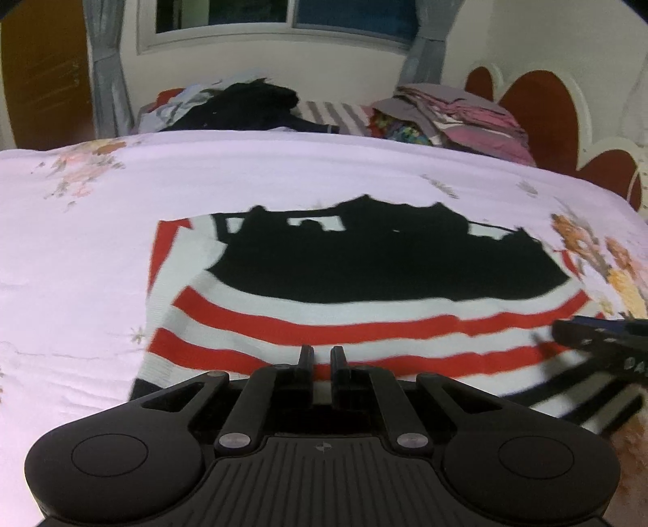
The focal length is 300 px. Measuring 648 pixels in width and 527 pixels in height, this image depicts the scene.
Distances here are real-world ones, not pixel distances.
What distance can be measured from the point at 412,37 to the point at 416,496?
6.814 ft

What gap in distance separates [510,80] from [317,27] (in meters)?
1.11

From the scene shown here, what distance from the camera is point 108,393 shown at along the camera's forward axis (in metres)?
0.16

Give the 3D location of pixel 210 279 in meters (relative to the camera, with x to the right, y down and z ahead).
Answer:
(-0.082, -0.001, 0.210)

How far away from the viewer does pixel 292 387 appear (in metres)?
0.10

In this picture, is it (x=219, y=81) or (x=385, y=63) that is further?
(x=385, y=63)

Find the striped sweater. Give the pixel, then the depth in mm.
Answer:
[364, 320], 208 mm

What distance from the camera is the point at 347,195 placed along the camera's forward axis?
13.42 inches

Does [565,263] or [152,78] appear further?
[152,78]

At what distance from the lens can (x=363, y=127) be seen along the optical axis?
1.31 metres

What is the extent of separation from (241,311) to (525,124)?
1.58 m

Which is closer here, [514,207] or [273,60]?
[514,207]

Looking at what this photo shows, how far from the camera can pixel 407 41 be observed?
1.37 metres

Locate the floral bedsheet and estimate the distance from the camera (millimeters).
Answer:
(81, 243), 239 millimeters

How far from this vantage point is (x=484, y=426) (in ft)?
0.20

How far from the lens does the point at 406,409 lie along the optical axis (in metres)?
0.07

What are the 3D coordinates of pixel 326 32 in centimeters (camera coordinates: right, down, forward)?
(1.9, -140.4, 129.0)

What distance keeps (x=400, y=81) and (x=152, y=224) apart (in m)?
1.82

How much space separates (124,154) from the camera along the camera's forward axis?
362mm
